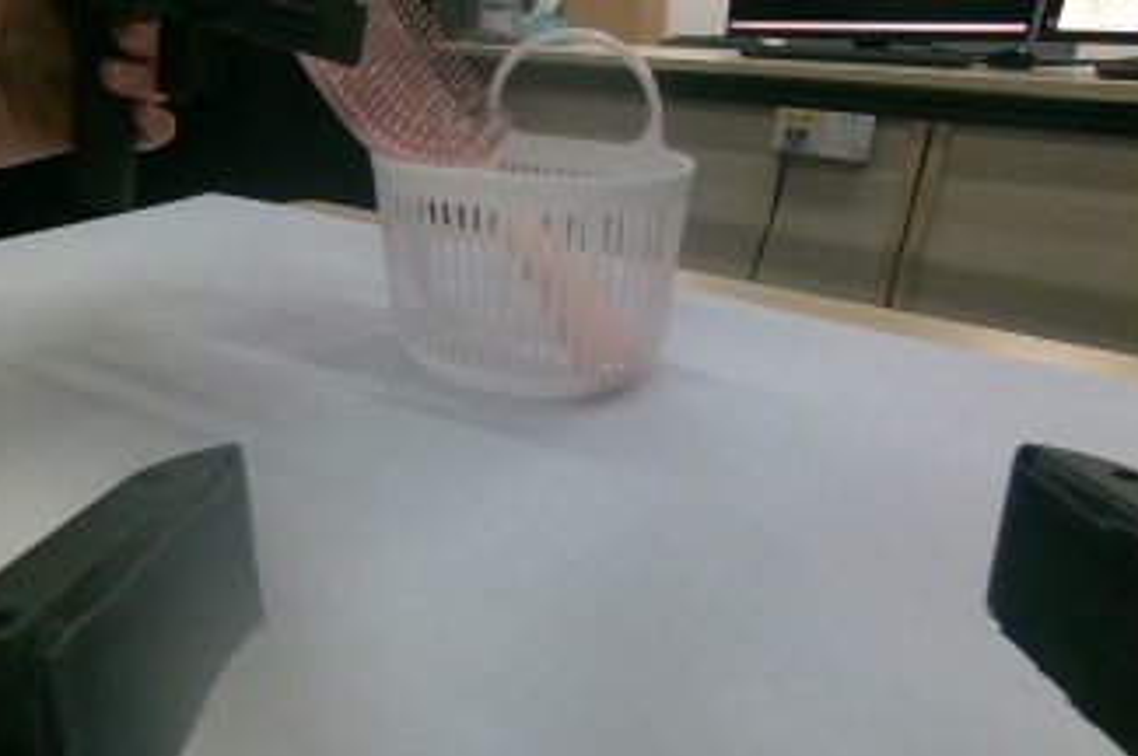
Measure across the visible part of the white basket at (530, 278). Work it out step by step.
Physical size: about 12.6 cm
Edge pixels: (386, 240), (687, 196)
Size in pixels = sqrt((687 - 386)^2 + (240 - 196)^2) = 304 px
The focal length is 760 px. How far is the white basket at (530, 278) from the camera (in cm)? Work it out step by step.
Depth = focal length * physical size / size in pixels = 760 * 12.6 / 304 = 31.5 cm
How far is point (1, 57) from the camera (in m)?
0.302
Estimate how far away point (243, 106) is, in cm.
105.0
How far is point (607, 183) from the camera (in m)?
0.276
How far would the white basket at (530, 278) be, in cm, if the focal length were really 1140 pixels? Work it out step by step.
Depth = focal length * physical size / size in pixels = 1140 * 12.6 / 304 = 47.2 cm
